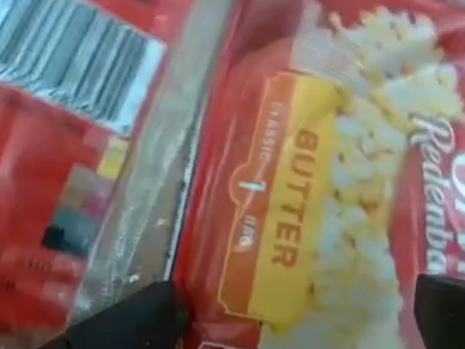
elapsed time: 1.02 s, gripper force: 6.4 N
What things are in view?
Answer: Red popcorn packaging with a butter label, a barcode on red packaging, clear plastic wrap and dark gripper tips.
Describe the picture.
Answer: A close-up of red, plastic-wrapped butter popcorn packaging with a picture of popcorn on it, seen between dark gripper tips at the bottom edge.
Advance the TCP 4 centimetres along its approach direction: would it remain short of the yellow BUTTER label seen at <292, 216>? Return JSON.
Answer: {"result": false}
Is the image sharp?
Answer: No, it is somewhat soft and blurry, though the larger print is readable.
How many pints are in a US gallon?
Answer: 8 pints
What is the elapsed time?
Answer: 1.02 s
